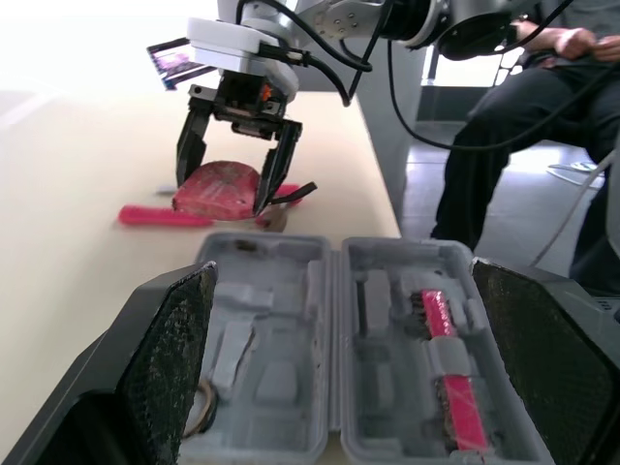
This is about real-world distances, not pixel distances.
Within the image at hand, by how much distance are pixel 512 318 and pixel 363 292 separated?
0.221m

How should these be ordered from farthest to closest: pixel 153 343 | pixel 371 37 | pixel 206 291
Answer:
pixel 371 37, pixel 206 291, pixel 153 343

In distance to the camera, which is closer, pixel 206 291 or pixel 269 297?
pixel 206 291

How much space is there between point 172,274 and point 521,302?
76mm

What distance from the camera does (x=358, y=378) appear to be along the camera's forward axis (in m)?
0.250

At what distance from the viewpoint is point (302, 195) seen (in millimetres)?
430

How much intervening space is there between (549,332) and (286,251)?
0.289 meters

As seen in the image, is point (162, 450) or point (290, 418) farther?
point (290, 418)

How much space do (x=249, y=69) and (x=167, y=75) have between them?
2.655 ft

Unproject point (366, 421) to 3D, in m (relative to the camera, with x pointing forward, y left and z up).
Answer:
(0.226, -0.032, -0.112)

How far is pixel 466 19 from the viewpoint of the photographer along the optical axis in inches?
13.17

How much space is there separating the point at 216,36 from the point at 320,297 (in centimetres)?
19.9

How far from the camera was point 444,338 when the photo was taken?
0.267 m

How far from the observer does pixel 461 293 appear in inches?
12.38

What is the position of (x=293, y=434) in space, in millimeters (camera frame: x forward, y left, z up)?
(221, 12, -117)

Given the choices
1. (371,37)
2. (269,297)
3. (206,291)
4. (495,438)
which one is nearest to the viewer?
(206,291)

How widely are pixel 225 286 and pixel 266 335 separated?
2.37 inches

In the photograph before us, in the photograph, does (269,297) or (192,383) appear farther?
(269,297)

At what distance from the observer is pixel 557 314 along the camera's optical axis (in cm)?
6.9

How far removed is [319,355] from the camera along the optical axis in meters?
0.257

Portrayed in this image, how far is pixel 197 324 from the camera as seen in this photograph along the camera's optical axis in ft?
0.282

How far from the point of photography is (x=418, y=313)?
0.294 meters

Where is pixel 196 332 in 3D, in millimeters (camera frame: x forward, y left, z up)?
(86, 26, -22)
